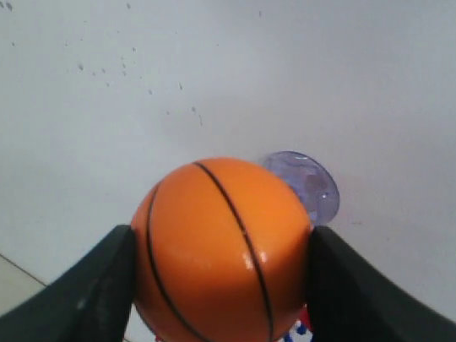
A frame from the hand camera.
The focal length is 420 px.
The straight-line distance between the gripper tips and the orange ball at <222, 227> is 2.0 cm.
